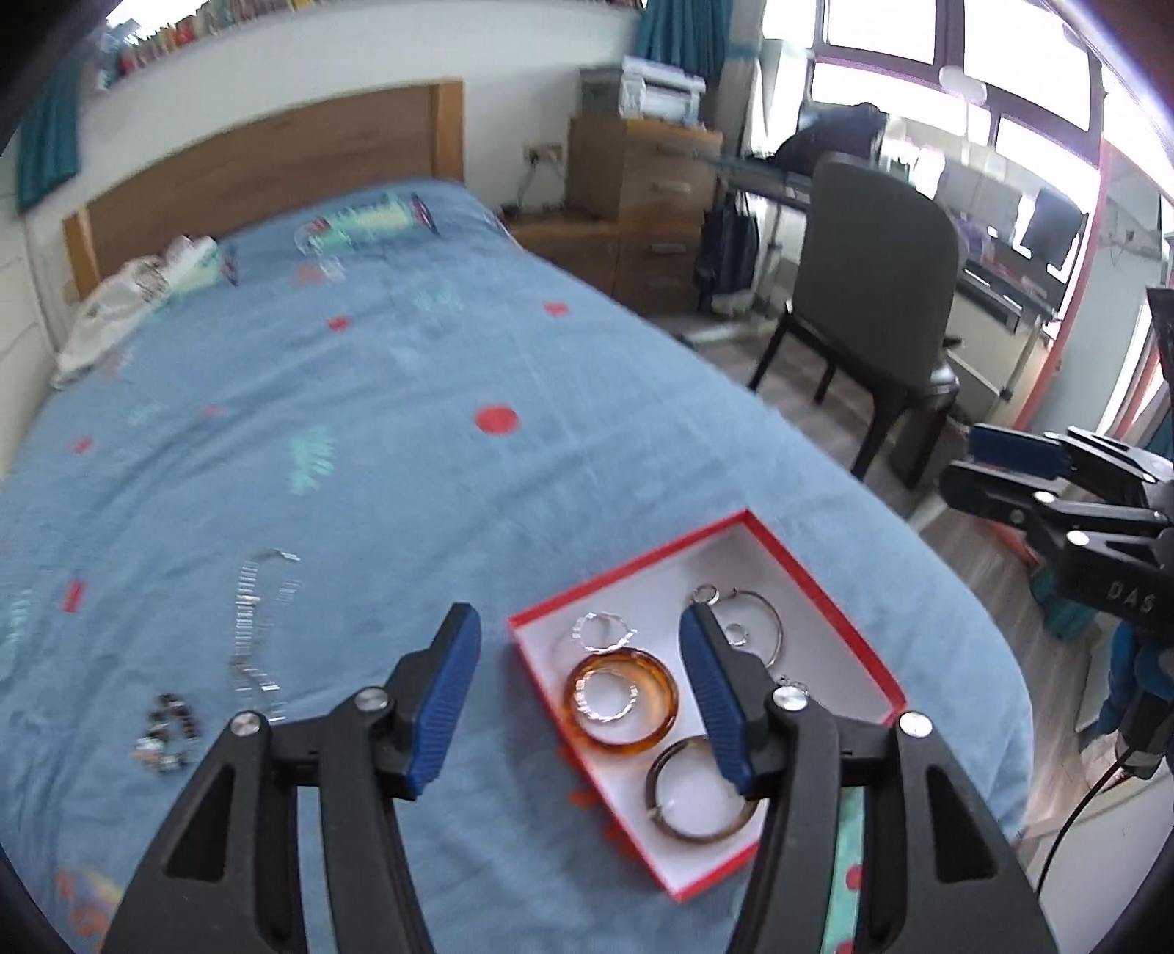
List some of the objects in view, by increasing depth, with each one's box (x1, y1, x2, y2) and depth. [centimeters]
- dark bangle: [645, 735, 758, 845], 21.8 cm
- silver chain bracelet: [230, 549, 300, 722], 23.7 cm
- amber bracelet: [563, 648, 679, 755], 28.2 cm
- white box with red rim: [508, 511, 905, 902], 29.1 cm
- grey chair: [748, 156, 965, 486], 68.1 cm
- wooden drawer cabinet: [566, 114, 721, 226], 132.0 cm
- dark blue bag: [695, 192, 759, 299], 143.7 cm
- wooden drawer cabinet: [515, 228, 620, 295], 148.9 cm
- wooden drawer cabinet: [614, 232, 700, 315], 165.0 cm

